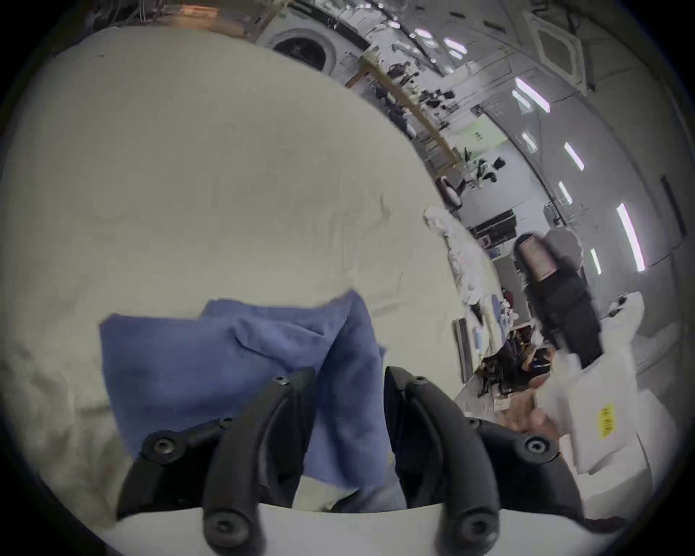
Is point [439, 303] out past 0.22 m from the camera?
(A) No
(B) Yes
B
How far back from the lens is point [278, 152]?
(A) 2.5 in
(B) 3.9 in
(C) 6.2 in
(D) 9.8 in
D
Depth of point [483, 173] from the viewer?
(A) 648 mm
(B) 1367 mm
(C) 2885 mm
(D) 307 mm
C
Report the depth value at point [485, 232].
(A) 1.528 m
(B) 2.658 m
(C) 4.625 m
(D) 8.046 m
C
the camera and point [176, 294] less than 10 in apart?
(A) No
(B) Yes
B
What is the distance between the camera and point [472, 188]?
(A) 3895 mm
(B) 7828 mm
A
